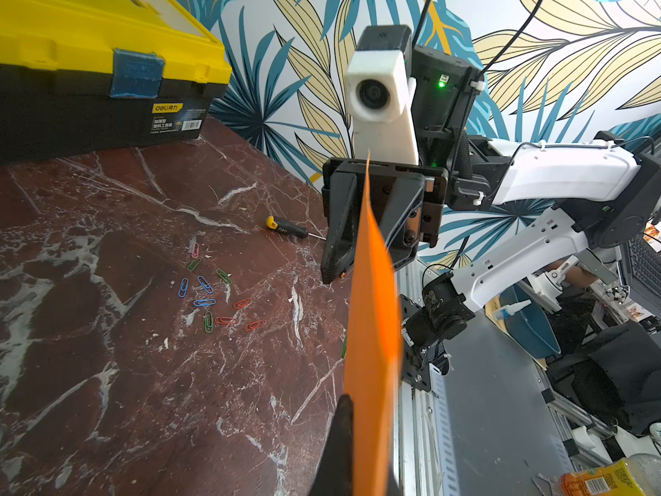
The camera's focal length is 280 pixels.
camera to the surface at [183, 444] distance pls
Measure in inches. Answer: 11 inches.
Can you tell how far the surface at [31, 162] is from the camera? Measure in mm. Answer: 381 millimetres.
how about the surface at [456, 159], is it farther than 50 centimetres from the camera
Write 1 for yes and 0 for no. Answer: 0
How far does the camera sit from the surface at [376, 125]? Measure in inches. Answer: 8 inches.
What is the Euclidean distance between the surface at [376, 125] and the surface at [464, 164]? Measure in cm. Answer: 13 centimetres.
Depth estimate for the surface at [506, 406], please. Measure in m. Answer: 0.59 metres.
